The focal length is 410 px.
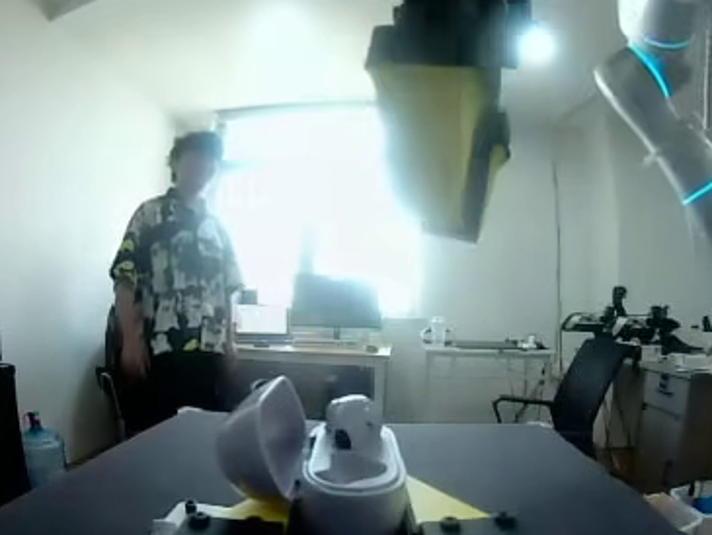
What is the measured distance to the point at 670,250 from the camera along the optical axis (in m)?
2.226

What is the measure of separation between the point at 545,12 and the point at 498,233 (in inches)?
59.36

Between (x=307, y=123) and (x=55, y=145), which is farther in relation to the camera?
(x=307, y=123)

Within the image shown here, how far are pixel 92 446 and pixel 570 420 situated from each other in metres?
2.497

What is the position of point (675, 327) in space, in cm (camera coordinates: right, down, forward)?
(147.5, 21.2, 145.7)

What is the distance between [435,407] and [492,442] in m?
1.947

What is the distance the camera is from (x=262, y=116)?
3.009m

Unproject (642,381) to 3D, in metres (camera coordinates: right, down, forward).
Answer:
(1.335, 0.476, 1.510)

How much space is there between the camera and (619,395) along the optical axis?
1700 millimetres

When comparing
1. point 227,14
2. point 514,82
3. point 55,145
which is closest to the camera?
point 55,145

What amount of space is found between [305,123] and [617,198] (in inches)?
89.45

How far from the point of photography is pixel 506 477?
430mm

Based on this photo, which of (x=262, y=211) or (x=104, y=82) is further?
(x=262, y=211)

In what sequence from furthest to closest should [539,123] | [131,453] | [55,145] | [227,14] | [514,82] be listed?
1. [539,123]
2. [514,82]
3. [227,14]
4. [55,145]
5. [131,453]

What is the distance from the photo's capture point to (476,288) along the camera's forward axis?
267.3 centimetres

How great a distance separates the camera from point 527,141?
9.027ft

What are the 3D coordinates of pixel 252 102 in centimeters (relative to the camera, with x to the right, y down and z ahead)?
(-76.1, -126.1, 286.1)

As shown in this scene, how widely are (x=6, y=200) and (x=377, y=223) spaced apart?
2.265 meters

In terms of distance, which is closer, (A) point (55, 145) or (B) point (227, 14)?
(A) point (55, 145)

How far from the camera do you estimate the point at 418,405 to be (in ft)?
8.233

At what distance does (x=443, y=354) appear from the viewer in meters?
2.143

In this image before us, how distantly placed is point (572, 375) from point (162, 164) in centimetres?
295.7

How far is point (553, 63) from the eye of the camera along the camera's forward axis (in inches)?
84.70
